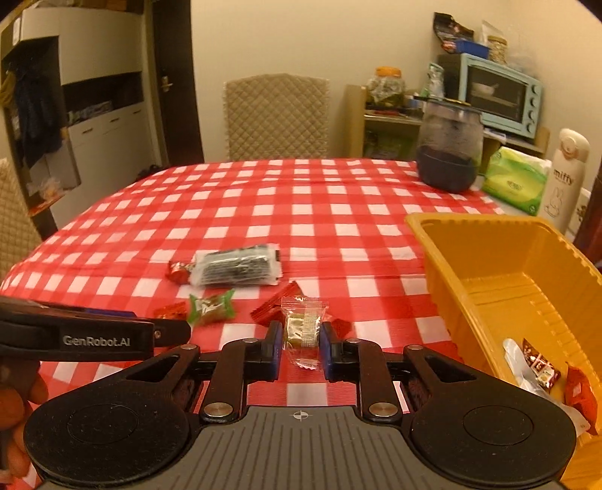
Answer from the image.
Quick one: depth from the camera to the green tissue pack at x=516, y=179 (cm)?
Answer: 40.3 cm
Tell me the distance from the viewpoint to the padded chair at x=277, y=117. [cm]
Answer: 100.6 cm
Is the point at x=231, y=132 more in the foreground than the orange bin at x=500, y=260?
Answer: no
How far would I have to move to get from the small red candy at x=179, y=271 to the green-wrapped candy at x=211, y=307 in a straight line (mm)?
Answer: 61 mm
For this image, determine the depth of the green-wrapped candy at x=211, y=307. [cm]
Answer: 22.2 cm
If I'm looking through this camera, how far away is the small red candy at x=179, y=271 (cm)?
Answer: 25.4 cm
